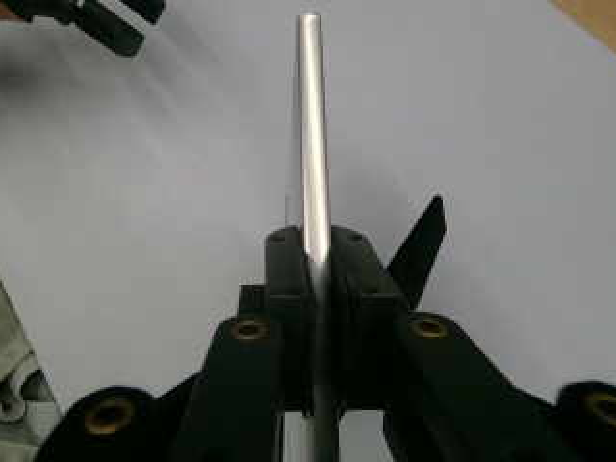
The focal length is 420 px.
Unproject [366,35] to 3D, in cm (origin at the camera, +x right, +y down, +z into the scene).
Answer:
(5.0, -17.0, 36.8)

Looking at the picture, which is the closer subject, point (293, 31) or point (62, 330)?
point (62, 330)

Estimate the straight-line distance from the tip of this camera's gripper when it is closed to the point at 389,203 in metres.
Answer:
0.21

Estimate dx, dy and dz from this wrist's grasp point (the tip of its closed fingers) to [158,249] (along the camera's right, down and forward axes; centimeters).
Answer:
(-11.0, 0.7, 18.8)

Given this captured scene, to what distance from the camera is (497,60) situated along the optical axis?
363mm

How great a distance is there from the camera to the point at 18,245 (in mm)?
298

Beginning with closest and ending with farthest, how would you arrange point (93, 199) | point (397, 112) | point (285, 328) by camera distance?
point (285, 328)
point (93, 199)
point (397, 112)

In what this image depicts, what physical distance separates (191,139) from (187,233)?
8.0 centimetres

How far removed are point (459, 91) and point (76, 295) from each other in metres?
0.34

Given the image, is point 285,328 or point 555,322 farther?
point 555,322

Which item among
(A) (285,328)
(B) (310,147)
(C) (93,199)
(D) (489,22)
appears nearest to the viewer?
(A) (285,328)

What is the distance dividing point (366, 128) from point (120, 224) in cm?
20.5

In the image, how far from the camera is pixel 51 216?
306 mm

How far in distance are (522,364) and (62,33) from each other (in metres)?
0.46

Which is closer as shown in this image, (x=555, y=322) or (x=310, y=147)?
(x=310, y=147)

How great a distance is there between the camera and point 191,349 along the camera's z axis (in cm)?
27.8

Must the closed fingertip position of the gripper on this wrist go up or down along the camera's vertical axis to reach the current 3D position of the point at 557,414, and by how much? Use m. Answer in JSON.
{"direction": "down", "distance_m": 0.019}

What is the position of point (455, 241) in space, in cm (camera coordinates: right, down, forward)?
(10.5, 0.8, 30.9)

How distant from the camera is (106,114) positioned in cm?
33.7

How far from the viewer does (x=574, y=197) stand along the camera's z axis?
32.4 centimetres

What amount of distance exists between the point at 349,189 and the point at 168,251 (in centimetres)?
14.2

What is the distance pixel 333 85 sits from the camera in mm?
350

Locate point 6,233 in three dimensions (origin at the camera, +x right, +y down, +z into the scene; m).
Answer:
(-0.230, 0.002, 0.301)

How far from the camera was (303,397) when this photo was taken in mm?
80

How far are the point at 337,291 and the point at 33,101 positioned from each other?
0.37 m

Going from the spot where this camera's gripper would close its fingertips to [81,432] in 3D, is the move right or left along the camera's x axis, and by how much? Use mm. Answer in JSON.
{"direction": "left", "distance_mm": 29}

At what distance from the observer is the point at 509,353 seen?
11.22 inches
